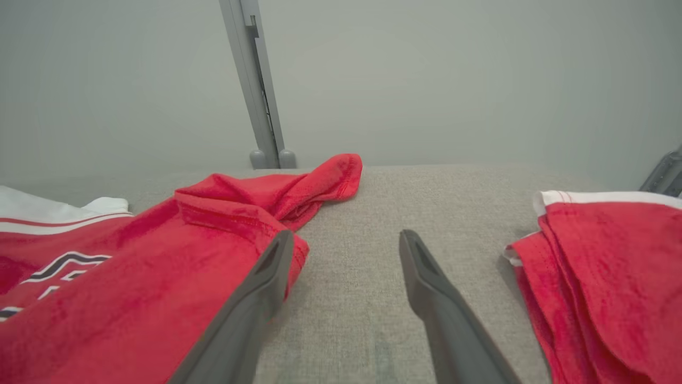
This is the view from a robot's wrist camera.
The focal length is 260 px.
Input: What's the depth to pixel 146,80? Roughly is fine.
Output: ~53 cm.
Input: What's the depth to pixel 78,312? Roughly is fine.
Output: ~13 cm.
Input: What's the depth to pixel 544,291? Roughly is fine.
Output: ~15 cm.
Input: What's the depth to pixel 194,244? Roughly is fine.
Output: ~17 cm.
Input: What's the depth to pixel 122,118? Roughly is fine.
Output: ~58 cm.
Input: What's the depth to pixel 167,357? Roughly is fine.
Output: ~12 cm.
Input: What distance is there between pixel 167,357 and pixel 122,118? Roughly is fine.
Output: ~68 cm.
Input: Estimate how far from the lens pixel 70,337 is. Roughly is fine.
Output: ~13 cm.
